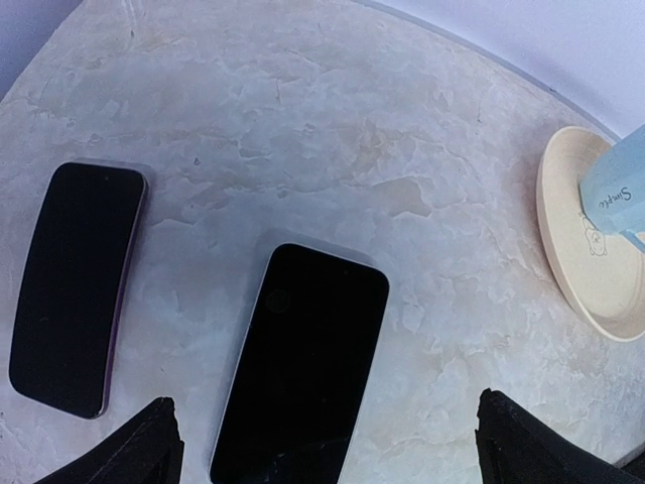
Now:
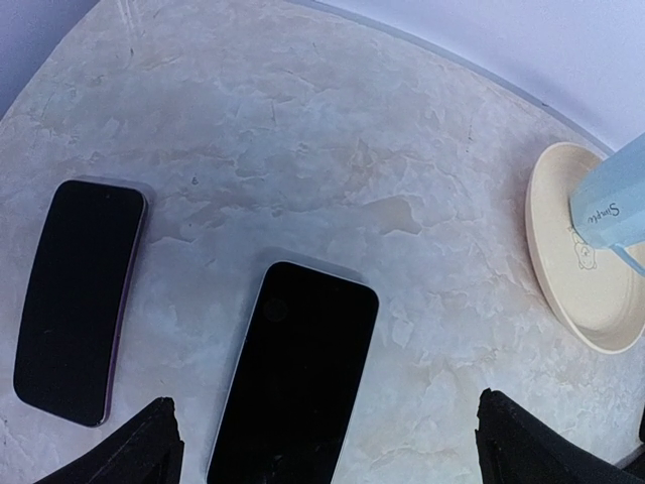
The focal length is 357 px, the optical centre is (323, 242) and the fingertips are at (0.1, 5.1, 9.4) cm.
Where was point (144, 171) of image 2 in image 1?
[144, 152]
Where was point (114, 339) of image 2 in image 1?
[112, 326]
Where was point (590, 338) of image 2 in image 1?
[603, 326]
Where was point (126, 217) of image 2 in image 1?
[125, 199]
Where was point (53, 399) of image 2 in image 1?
[50, 391]
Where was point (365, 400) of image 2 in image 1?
[375, 388]
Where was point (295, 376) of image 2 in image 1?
[302, 364]
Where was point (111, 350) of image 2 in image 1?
[109, 338]
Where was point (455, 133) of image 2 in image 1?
[463, 115]
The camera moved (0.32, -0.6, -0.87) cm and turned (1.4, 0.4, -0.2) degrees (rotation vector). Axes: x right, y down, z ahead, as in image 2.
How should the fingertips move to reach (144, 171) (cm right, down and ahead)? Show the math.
Match in image 1: (144, 152)
Lens distortion: too large to triangulate
Depth by eye ≈ 21.5 cm
Right of the camera ≈ -12.0 cm
Down from the camera ≈ -4.7 cm
From the fingertips = (right, down, depth) − fingertips = (-12.0, -4.7, 21.5) − (0.1, 5.1, 9.4) = (-12.1, -9.8, 12.1) cm
Between the fingers? no
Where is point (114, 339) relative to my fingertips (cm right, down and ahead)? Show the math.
Match in image 1: (112, 326)
Lens distortion: too large to triangulate
Depth by eye ≈ 17.2 cm
Right of the camera ≈ -11.8 cm
Down from the camera ≈ 5.4 cm
From the fingertips = (right, down, depth) − fingertips = (-11.8, 5.4, 17.2) − (0.1, 5.1, 9.4) = (-11.9, 0.3, 7.8) cm
Between the fingers? no
